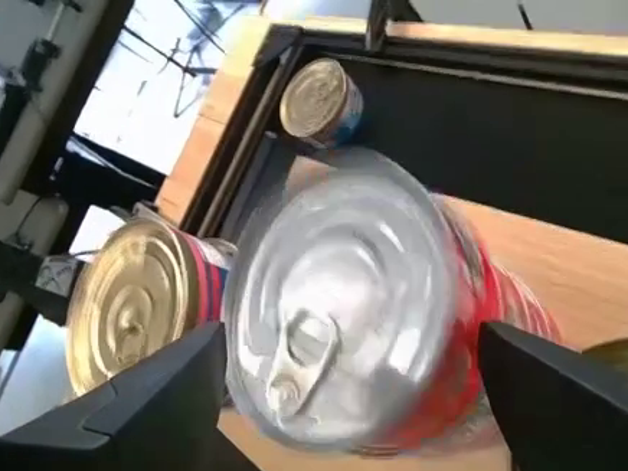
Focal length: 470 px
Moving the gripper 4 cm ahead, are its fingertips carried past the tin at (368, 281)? Yep
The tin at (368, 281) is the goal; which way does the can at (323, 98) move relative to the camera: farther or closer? Closer
